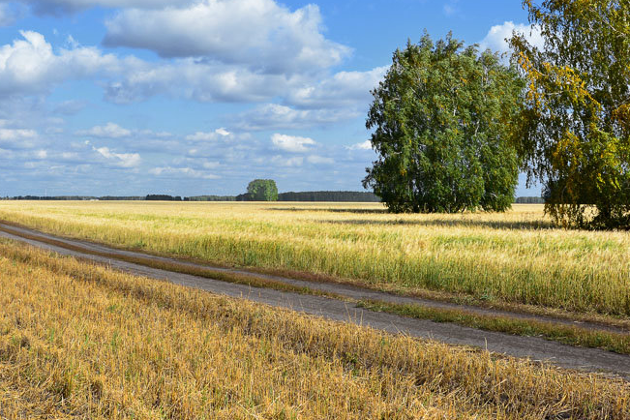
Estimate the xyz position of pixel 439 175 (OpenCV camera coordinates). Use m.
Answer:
(11.43, -3.16, 57.15)

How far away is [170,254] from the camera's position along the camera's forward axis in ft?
95.0

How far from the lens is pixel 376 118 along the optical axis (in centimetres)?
6092

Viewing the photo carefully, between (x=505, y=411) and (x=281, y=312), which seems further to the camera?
(x=281, y=312)

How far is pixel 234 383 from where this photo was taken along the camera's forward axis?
823 cm

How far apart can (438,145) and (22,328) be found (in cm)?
4836

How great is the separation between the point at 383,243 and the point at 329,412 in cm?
1795

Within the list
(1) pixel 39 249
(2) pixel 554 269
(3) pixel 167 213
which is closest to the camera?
(2) pixel 554 269

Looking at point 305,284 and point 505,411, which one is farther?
point 305,284

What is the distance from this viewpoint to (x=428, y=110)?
2253 inches

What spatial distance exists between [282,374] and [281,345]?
1815mm

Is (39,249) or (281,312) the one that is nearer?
(281,312)

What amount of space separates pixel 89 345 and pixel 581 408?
7276 millimetres

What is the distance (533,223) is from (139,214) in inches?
1787

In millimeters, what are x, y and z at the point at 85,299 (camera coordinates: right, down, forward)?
(-5284, 2049, 14886)

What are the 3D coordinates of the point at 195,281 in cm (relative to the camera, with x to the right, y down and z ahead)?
(-359, 214, 1940)

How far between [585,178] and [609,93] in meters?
4.84

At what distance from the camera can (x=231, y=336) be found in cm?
1105

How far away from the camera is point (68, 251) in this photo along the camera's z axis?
2911 cm

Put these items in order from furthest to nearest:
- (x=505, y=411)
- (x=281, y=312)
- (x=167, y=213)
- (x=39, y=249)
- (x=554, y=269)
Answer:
(x=167, y=213) > (x=39, y=249) > (x=554, y=269) > (x=281, y=312) > (x=505, y=411)

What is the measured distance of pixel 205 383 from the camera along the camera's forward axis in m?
8.29

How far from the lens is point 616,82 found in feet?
108

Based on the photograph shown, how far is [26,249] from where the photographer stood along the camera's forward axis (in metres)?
28.5
